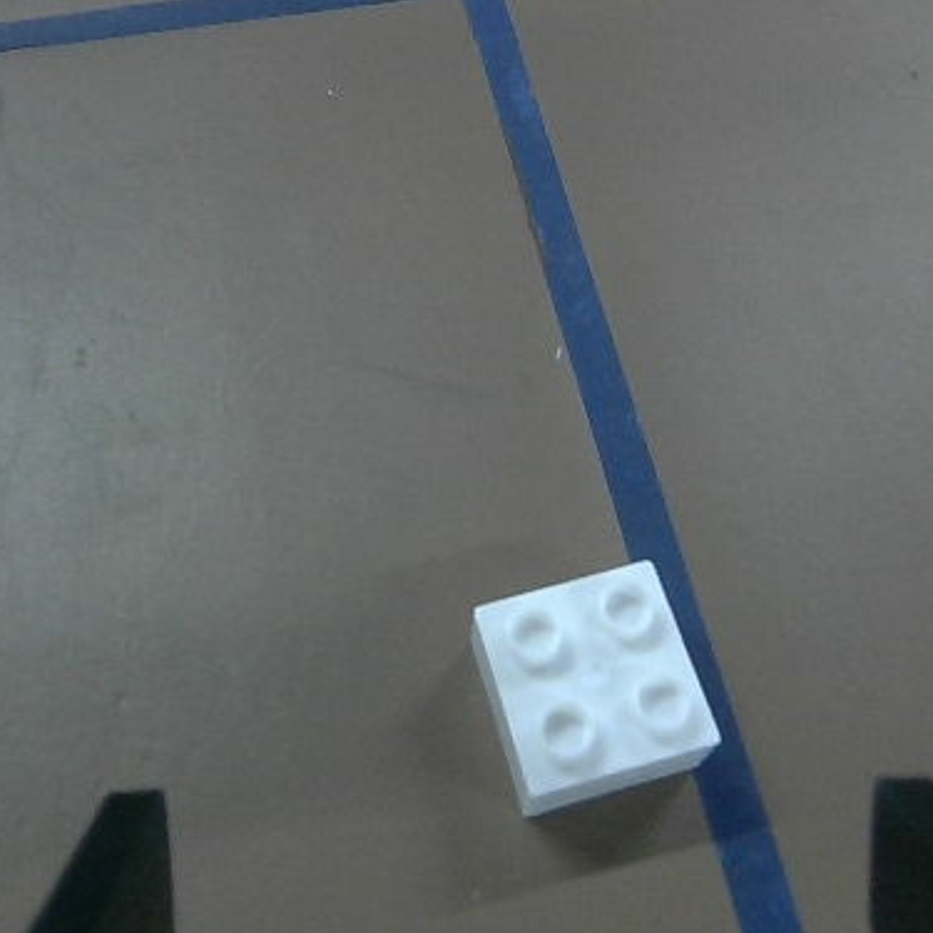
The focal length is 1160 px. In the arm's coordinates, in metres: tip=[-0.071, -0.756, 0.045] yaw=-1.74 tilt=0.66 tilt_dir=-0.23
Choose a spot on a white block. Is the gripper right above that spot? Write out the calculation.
White block: at (598, 697)
Where the gripper would land: (492, 863)
Offset right in the picture ≈ 0.016 m
Offset up in the picture ≈ 0.020 m
Picture right, in the arm's axes = (cos(yaw), sin(yaw)) = (cos(-1.74), sin(-1.74)) = (-0.168, -0.986)
Picture up, in the arm's axes = (-sin(yaw), cos(yaw)) = (0.986, -0.168)
Move = offset right × picture right + offset up × picture up = 0.016 × (-0.168, -0.986) + 0.020 × (0.986, -0.168) = (0.017, -0.019) m
New position = tip + move = (-0.071, -0.756) + (0.017, -0.019) = (-0.054, -0.775) m
Length of the move = √(0.017² + (-0.019)²) = 0.025 m
Lined up (within 0.02 m)? 0.025 ≥ 0.02, so no
